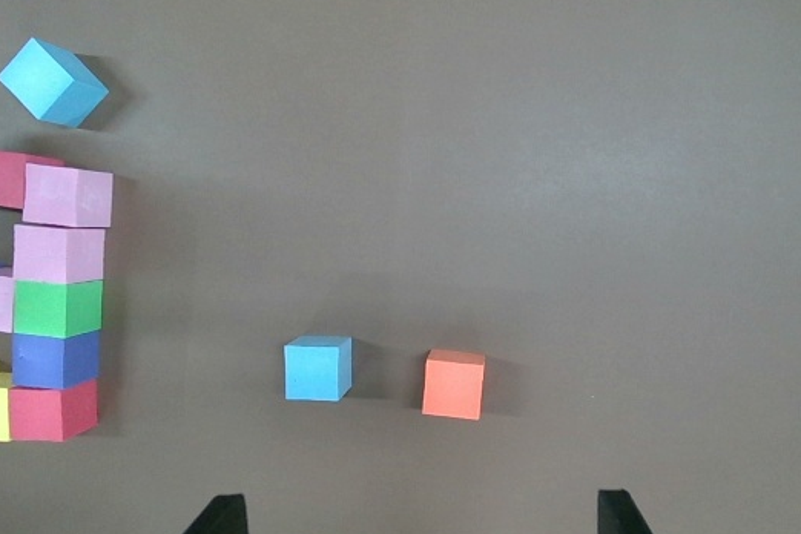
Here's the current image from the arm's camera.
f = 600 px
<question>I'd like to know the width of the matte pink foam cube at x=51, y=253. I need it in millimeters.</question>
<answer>roughly 58 mm</answer>
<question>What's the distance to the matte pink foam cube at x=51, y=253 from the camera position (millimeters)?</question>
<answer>The depth is 637 mm.</answer>
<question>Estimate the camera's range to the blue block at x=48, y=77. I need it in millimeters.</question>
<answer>It's roughly 620 mm from the lens.</answer>
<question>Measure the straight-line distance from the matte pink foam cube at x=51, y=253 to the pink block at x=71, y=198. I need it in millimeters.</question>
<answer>Around 63 mm, point to point.</answer>
